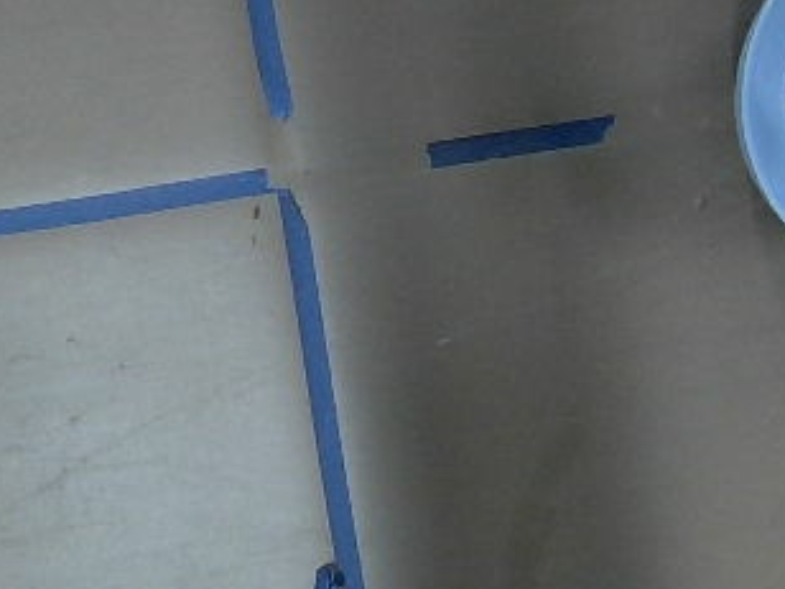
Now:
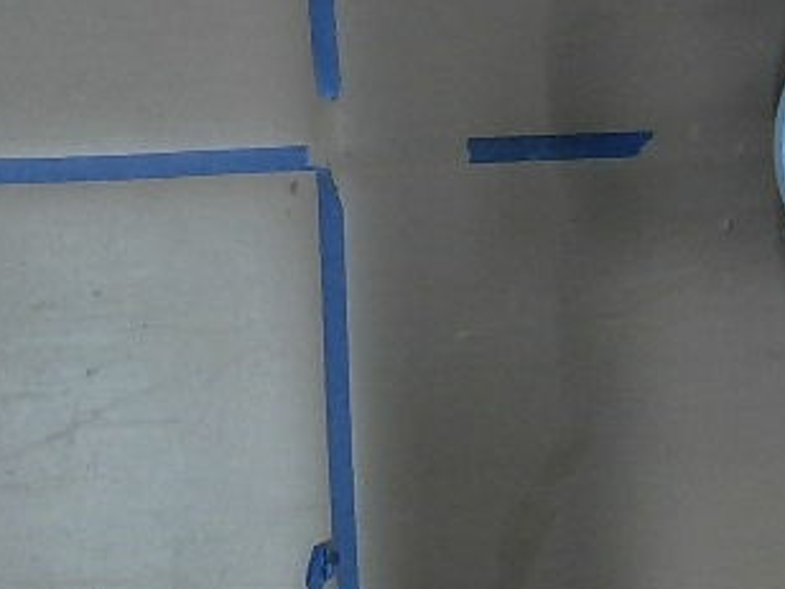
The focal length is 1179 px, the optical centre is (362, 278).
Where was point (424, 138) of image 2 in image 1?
[383, 148]
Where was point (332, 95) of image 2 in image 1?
[284, 115]
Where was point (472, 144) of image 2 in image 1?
[432, 148]
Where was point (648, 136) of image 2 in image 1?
[609, 120]
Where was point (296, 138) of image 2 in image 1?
[254, 162]
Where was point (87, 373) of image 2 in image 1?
[71, 420]
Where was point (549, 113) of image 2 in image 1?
[506, 109]
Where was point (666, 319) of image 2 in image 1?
[648, 304]
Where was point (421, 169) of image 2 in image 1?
[383, 179]
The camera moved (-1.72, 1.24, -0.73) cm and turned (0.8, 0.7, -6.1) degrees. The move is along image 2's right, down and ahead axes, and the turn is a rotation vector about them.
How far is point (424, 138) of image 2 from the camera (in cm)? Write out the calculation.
Same point in image 1: (383, 148)
Lens distortion: small
With the camera's turn undone = (383, 148) rotated by (-0.8, -0.7, 6.1) degrees = (381, 167)
Disparity in x = 381 - 424 = -43 px
Pixels from centre = 381 - 362 = 19 px
Depth = (focal length * move right - pixels from centre * move ahead) / disparity = (1179 * (-1.72) - 19 * (-0.73)) / (-43) = (-2027.88 - (-13.87)) / (-43) = -2014.01 / (-43) = 46.8 cm
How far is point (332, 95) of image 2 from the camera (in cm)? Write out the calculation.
Same point in image 1: (284, 115)
Lens distortion: small
With the camera's turn undone = (284, 115) rotated by (-0.8, -0.7, 6.1) degrees = (287, 123)
Disparity in x = 287 - 332 = -45 px
Pixels from centre = 287 - 362 = -75 px
Depth = (focal length * move right - pixels from centre * move ahead) / disparity = (1179 * (-1.72) - (-75) * (-0.73)) / (-45) = (-2027.88 - 54.75) / (-45) = -2082.63 / (-45) = 46.3 cm
